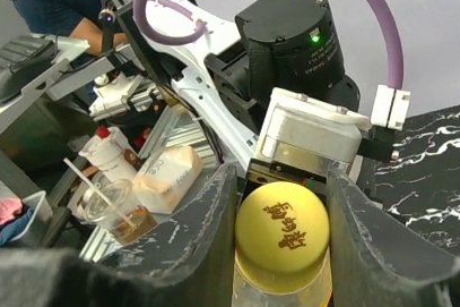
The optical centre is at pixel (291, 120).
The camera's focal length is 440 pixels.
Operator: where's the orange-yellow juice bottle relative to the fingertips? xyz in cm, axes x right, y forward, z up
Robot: (-0.1, -2.5, -2.6)
